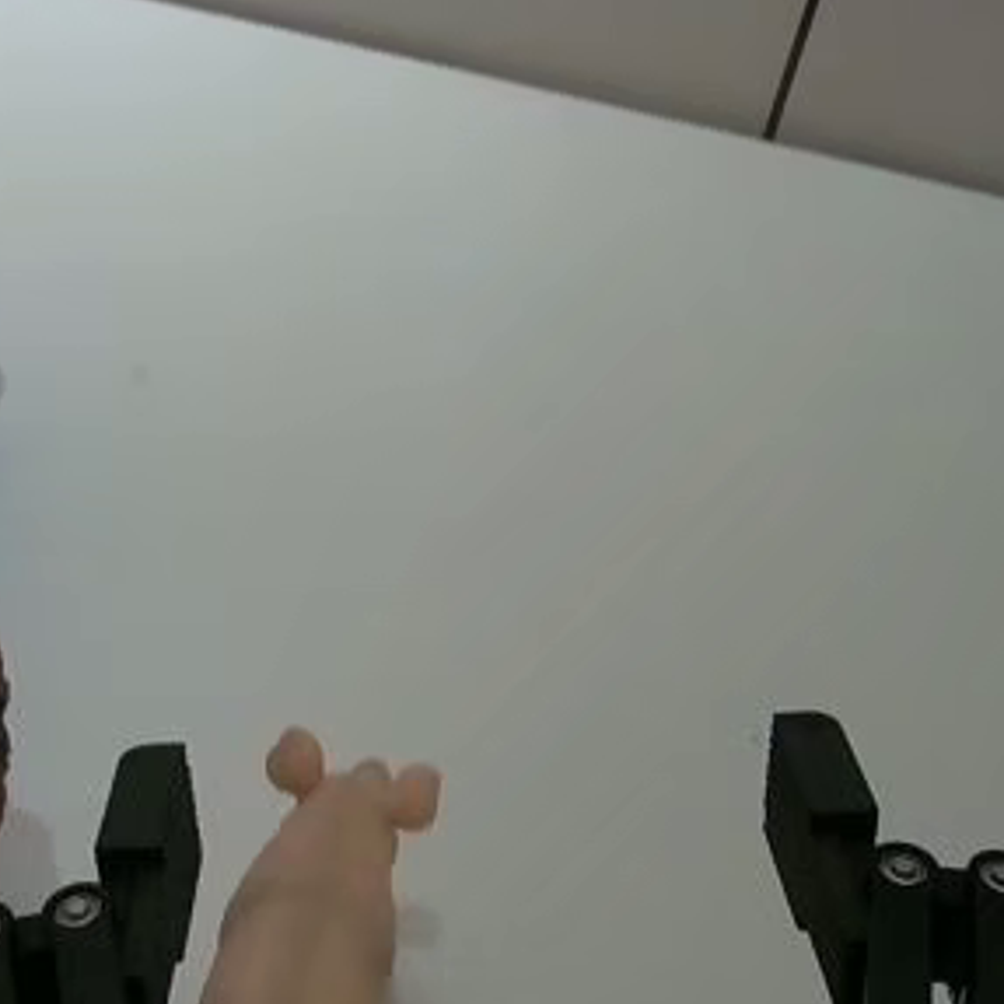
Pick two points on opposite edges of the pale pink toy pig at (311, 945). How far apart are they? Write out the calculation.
Actual size ≈ 2.7 cm
Endpoints: (226, 922), (391, 968)
Apparent size = √((391 - 226)² + (968 - 922)²) = 171 px
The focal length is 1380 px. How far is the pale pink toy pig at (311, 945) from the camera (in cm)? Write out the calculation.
Distance from the camera = focal length · actual size / apparent size = 1380 · 2.7 / 171 = 21.8 cm
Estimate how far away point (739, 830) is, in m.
0.297
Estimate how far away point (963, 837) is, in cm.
30.3
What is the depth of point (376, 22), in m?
0.545
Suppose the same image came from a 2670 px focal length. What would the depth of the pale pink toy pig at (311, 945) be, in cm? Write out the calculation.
Distance from the camera = focal length · actual size / apparent size = 2670 · 2.7 / 171 = 42.2 cm
